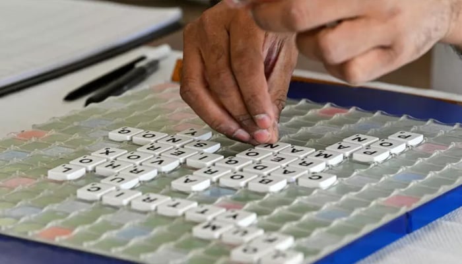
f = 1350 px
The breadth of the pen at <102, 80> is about 10 mm.
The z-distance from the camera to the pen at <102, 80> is 1407 mm.
